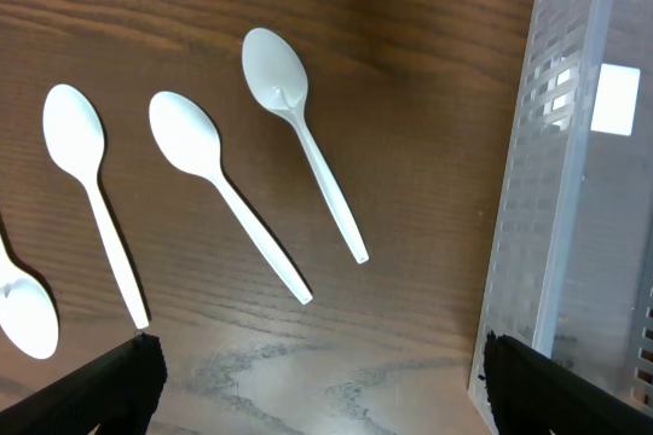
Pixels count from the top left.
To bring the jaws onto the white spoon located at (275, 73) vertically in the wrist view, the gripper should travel two inches up.
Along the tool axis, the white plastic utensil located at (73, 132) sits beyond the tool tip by seven inches.
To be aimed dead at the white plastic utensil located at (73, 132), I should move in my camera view up.
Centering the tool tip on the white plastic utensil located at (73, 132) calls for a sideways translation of six inches to the left.
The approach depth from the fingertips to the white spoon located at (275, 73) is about eight inches.
